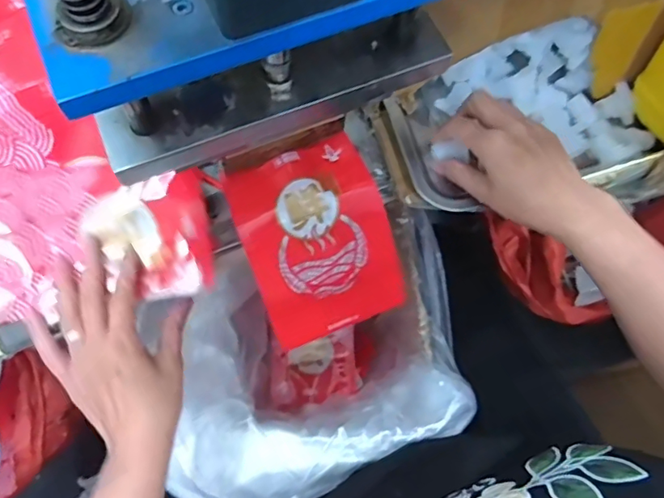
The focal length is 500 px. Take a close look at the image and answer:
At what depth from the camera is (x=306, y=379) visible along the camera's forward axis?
719 mm

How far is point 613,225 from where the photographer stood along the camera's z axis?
0.370 metres

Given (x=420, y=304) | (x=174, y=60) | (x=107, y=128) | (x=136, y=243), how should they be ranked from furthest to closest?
1. (x=420, y=304)
2. (x=136, y=243)
3. (x=107, y=128)
4. (x=174, y=60)

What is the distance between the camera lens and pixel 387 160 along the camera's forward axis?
47.8 centimetres

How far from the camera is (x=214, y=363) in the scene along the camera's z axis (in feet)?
1.601

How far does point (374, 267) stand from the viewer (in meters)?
0.425

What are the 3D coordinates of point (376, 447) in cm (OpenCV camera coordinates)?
(4.0, 18.3, 46.7)

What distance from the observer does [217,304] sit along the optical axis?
536 mm

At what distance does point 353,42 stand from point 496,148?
0.139 meters

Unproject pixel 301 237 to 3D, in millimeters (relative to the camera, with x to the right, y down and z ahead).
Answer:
(-25, -9, 398)

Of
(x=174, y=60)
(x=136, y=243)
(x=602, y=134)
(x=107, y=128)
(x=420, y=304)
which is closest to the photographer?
(x=174, y=60)

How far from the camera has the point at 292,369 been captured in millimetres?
717

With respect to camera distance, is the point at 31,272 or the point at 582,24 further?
the point at 582,24

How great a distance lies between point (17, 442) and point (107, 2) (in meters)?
0.542

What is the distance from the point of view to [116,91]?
22.2 cm

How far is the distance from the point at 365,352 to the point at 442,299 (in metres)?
0.226

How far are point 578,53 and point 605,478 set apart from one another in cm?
36.3

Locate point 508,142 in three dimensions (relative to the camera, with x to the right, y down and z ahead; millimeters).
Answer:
(134, -81, 394)

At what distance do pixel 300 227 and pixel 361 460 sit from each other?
8.99 inches

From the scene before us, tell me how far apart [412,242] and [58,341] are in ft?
1.210

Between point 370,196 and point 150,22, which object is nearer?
point 150,22

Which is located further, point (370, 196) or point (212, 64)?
point (370, 196)

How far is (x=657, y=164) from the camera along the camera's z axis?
43.8 cm
